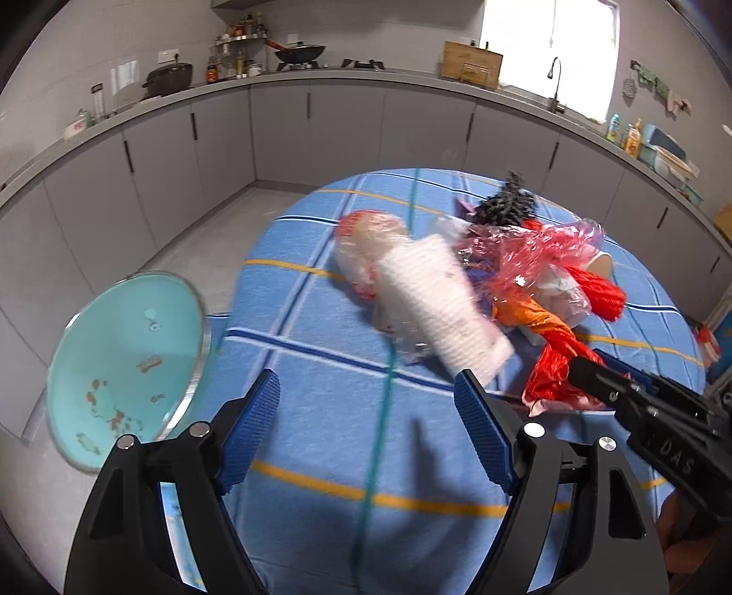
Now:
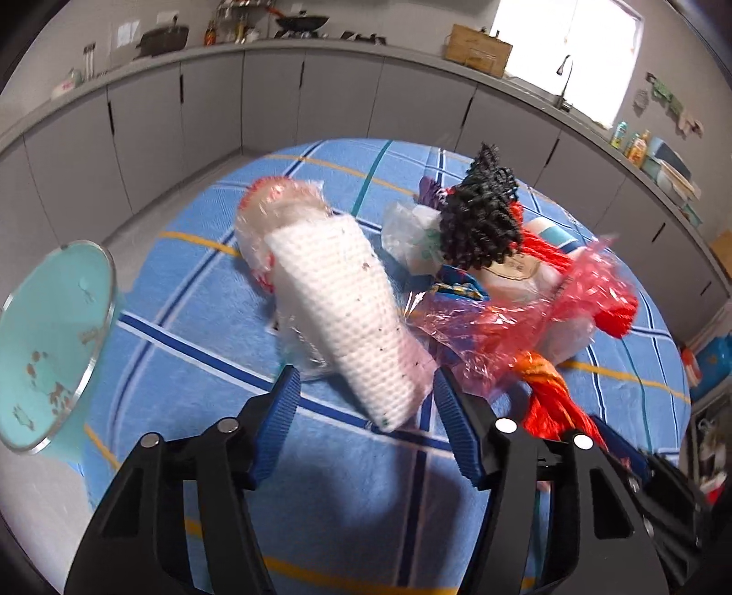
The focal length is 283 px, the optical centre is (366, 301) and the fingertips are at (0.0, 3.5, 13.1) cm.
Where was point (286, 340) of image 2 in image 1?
[397, 335]
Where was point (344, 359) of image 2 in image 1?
[437, 343]
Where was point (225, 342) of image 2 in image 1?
[341, 342]
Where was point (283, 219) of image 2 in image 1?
[382, 244]
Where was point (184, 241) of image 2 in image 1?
[275, 267]
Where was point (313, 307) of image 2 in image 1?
[414, 308]
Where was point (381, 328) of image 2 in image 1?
[463, 319]
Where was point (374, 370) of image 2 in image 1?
[459, 350]
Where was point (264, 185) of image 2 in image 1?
[360, 218]
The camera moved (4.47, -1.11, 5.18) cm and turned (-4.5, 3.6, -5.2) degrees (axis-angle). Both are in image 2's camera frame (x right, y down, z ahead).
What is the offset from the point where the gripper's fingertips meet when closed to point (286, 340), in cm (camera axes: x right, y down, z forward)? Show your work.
Match in image 1: (397, 335)
Lens distortion: small
With the camera's turn undone = (397, 335) rotated by (4.5, -3.6, 5.2) degrees = (377, 314)
Parallax in x = 377 - 286 = 91 px
Pixels from centre = 377 - 366 = 11 px
Depth = (focal length * move right - pixels from centre * move ahead) / parallax = (283 * 4.47 - 11 * 5.18) / 91 = (1265.01 - 56.98) / 91 = 1208.03 / 91 = 13.3 cm
Right of the camera ≈ -3.9 cm
Down from the camera ≈ 1.9 cm
From the fingertips = (right, down, depth) - fingertips = (-3.9, 1.9, 13.3) - (0.0, 3.5, 13.1) = (-3.9, -1.6, 0.2) cm
Between the fingers? maybe
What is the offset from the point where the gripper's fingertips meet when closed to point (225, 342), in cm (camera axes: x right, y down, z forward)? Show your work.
Match in image 1: (341, 342)
Lens distortion: too large to triangulate
Depth by eye ≈ 13.6 cm
Right of the camera ≈ -7.5 cm
Down from the camera ≈ 2.2 cm
From the fingertips = (right, down, depth) - fingertips = (-7.5, 2.2, 13.6) - (0.0, 3.5, 13.1) = (-7.5, -1.3, 0.5) cm
Between the fingers? no
